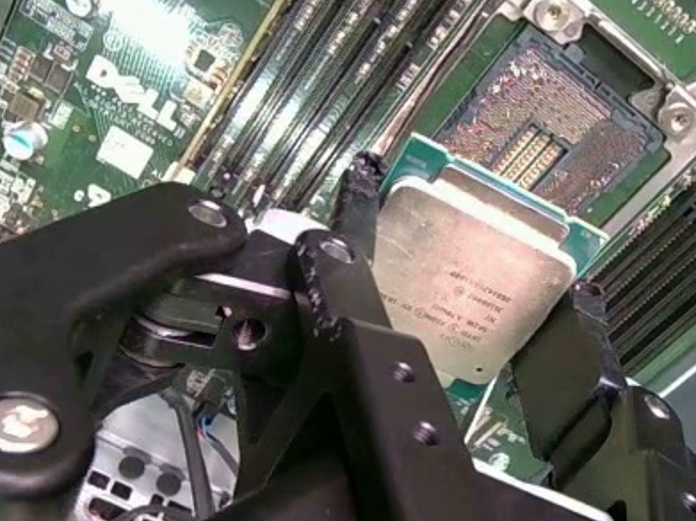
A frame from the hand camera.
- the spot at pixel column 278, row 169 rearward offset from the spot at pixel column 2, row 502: 14.7cm.
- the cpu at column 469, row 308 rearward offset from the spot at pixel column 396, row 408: 6.7cm.
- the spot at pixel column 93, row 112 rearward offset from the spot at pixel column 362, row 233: 7.8cm.
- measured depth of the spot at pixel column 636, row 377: 23.6cm.
